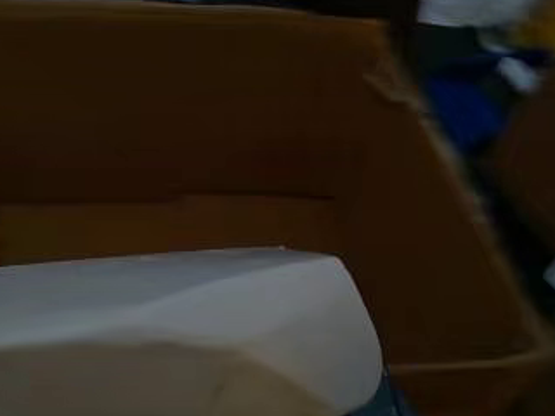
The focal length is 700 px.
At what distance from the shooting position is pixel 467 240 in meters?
0.399

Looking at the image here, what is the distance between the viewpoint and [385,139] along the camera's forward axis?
20.19 inches

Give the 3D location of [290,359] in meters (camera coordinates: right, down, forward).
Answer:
(0.001, 0.014, 0.065)

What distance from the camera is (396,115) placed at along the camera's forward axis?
49.6 cm

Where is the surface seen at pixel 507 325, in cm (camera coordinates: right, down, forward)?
(11.6, 6.0, 35.8)

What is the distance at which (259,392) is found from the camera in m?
0.063

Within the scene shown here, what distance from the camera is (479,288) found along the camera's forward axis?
384 mm

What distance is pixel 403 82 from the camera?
498 mm

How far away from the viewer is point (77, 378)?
6.3 cm

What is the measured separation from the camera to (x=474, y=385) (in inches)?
12.91

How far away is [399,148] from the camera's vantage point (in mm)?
490

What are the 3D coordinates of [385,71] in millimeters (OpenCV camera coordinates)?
(77, -97, 513)
